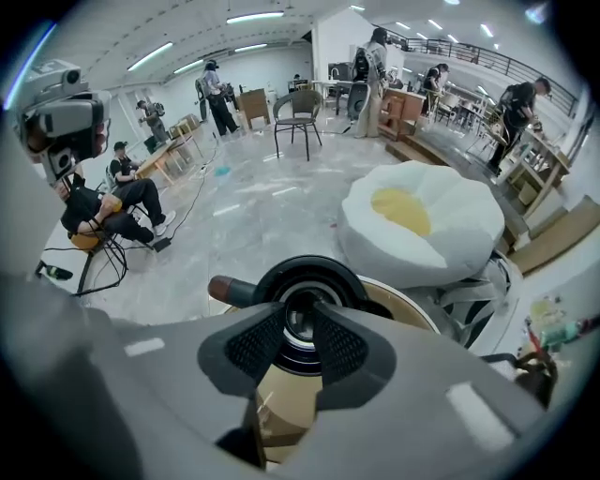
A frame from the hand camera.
Input: Could you check if the point at x=191, y=206 is closer to the camera than 2.1 m? (yes/no)
Output: Yes.
Input: Does the camera see the point at x=299, y=104 from a shorter distance than the point at x=210, y=252? (yes/no)
Output: No.
Input: How far off is the point at x=264, y=169 from whoever took this picture?
Output: Around 1.45 m.
Input: Tell me how much more distant the point at x=175, y=161 is than the point at x=343, y=175.
Output: Around 0.50 m.
Input: If you measured straight from the point at x=191, y=206 to the point at x=343, y=175 with a ruler, what would you get?
Output: Around 1.54 m.
